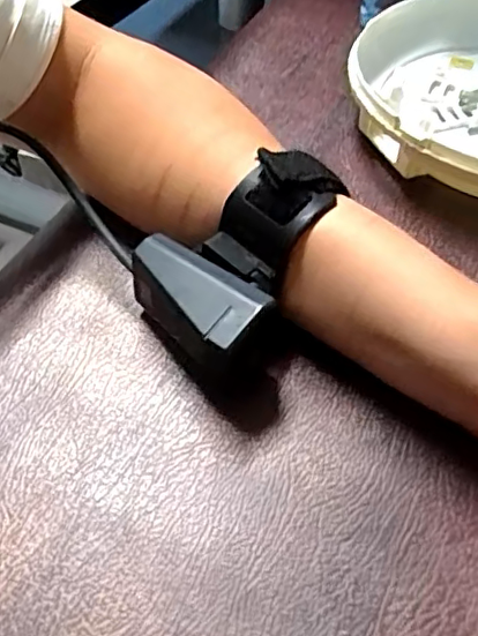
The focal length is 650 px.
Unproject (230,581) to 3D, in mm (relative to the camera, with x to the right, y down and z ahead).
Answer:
(-3, 86, 227)

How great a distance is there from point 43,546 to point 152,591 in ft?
0.137

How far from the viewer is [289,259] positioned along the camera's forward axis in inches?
10.26

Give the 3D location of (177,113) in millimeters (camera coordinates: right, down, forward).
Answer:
(-28, -93, 286)

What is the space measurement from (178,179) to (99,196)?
61 mm

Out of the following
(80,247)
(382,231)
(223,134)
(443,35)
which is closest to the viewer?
(382,231)

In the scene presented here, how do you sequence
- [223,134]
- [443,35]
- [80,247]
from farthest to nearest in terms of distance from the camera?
1. [443,35]
2. [80,247]
3. [223,134]

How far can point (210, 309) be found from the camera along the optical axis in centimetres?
25.0

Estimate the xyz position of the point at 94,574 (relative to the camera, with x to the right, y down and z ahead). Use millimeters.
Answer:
(-49, 85, 228)

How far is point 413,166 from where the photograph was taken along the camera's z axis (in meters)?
0.346

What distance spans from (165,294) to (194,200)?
1.82 inches

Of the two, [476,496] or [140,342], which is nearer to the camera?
[476,496]

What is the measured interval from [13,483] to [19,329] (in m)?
0.073

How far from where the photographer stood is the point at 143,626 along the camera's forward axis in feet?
0.717

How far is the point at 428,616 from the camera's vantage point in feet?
0.727

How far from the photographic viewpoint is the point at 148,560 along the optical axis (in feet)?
0.758

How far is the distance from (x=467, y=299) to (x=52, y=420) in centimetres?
16.5

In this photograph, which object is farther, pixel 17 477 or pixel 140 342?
pixel 140 342

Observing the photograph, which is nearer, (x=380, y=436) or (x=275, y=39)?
(x=380, y=436)

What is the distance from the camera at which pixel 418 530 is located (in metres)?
0.238

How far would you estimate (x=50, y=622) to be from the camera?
0.718ft

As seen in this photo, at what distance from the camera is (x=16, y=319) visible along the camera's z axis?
0.972 feet

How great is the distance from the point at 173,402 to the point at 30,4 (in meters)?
0.185
